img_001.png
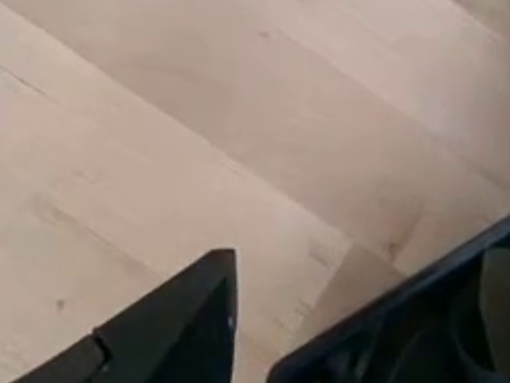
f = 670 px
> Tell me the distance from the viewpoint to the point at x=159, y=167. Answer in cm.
23.2cm
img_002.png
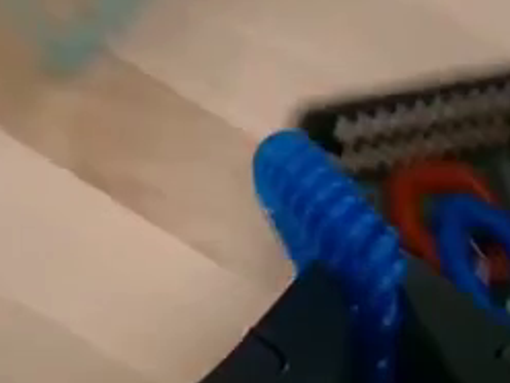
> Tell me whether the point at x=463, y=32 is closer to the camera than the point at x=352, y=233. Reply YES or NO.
NO
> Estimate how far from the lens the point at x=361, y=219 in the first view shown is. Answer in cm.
23.3cm
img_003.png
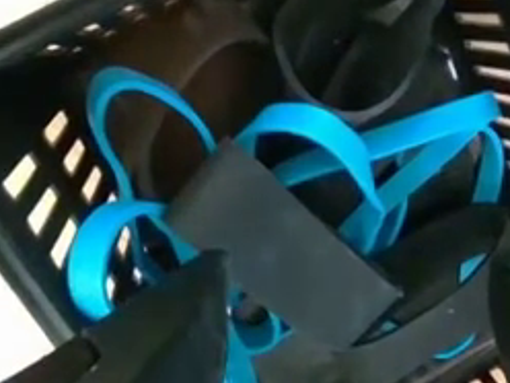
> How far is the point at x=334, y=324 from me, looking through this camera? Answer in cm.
14.0cm
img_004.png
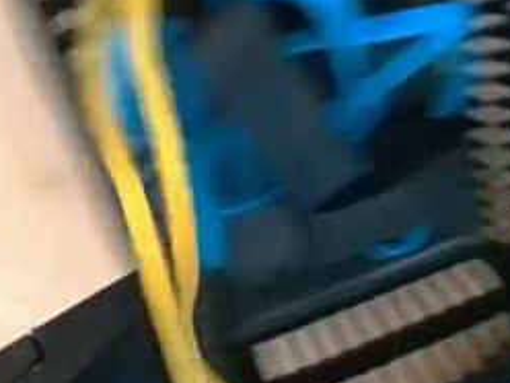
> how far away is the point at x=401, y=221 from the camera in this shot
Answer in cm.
18.2cm
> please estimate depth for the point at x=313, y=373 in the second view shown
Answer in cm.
6.6cm
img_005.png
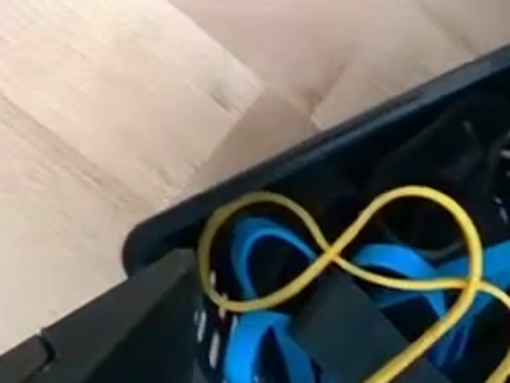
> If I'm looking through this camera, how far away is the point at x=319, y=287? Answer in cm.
15.8cm
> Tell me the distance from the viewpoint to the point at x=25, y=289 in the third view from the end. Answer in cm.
10.7cm
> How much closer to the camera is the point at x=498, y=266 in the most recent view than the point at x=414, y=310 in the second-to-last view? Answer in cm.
3.2cm
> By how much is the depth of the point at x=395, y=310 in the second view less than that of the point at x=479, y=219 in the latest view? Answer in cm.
9.1cm
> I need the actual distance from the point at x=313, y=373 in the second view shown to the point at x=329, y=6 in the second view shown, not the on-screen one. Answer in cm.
23.3cm
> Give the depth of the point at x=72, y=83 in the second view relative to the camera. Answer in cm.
25.6cm
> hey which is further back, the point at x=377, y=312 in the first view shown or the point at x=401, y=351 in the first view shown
the point at x=401, y=351 in the first view shown
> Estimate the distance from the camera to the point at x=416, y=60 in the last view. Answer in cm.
19.1cm
